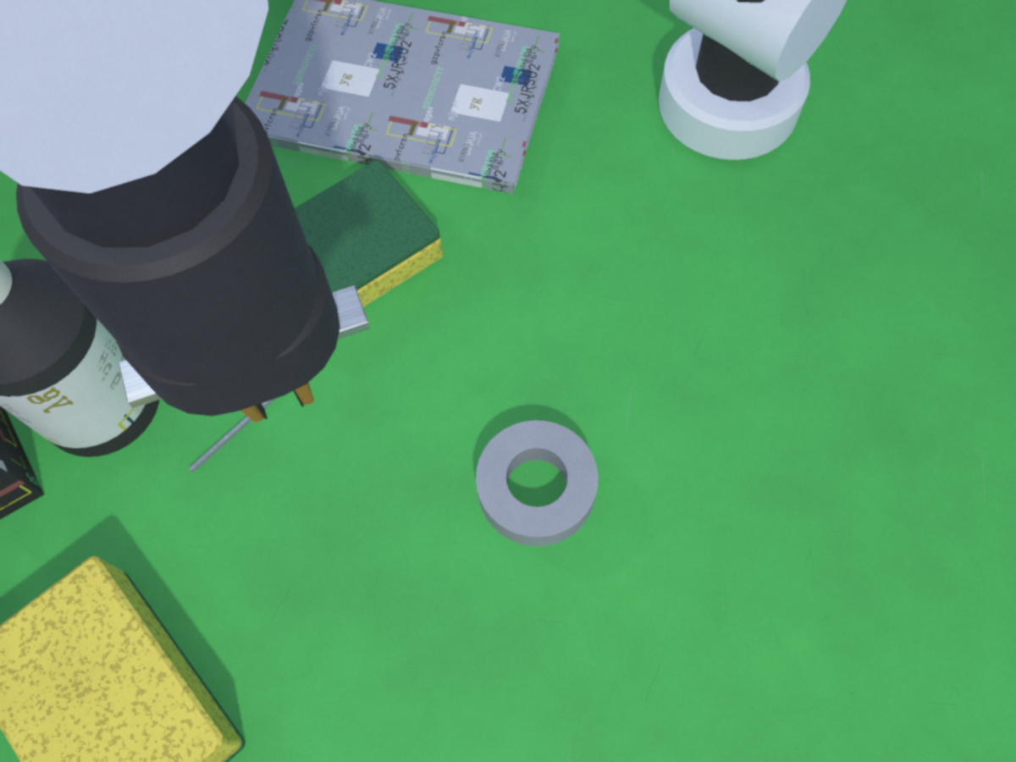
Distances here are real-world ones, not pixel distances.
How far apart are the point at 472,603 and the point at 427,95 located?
12.79 inches

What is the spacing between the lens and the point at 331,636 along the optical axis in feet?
1.502

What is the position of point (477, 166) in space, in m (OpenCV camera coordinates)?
(-0.019, -0.133, 0.564)

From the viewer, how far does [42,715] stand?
0.409 metres

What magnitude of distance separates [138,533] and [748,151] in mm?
418

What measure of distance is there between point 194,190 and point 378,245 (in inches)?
11.69

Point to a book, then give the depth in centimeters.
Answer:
[405,89], 59.1 centimeters

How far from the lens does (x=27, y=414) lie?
44.5cm

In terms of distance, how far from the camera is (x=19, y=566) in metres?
0.476

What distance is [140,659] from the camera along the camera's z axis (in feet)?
1.372

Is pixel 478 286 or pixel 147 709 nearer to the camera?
pixel 147 709

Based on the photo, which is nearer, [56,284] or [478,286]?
[56,284]

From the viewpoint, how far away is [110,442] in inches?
19.33

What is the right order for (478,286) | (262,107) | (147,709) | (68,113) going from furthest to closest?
(262,107) > (478,286) > (147,709) > (68,113)

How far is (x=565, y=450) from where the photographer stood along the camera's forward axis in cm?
47.6

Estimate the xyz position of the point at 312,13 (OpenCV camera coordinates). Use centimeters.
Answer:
(-13.3, -25.0, 62.0)

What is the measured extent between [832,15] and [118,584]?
0.481 meters

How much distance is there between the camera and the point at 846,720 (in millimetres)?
436
